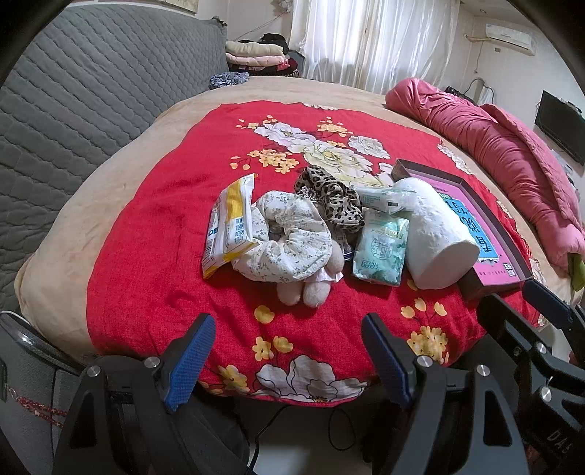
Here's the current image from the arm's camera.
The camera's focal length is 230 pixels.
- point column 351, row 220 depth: 204 mm
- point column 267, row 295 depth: 208 mm
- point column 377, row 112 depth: 835 mm
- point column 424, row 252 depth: 204 mm
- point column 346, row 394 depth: 194 mm
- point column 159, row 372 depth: 65 mm
